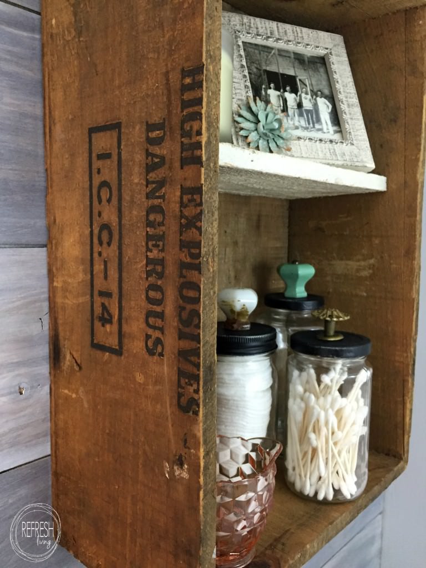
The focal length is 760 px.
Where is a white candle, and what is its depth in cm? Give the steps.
Pixel: (226, 88)
Edges: (225, 141), (227, 31)
Apparent size = √((227 - 225)² + (141 - 31)²) = 110 px
Actual size ≈ 9.1 cm
Depth = focal length × actual size / apparent size = 760 × 9.1 / 110 = 62.9 cm
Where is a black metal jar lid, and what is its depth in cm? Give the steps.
Pixel: (330, 339)
Edges: (291, 335), (371, 344)
Apparent size = √((371 - 291)² + (344 - 335)²) = 81 px
Actual size ≈ 7.3 cm
Depth = focal length × actual size / apparent size = 760 × 7.3 / 81 = 68.5 cm
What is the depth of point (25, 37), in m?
0.596
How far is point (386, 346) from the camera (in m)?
0.774
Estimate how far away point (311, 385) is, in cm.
69.4
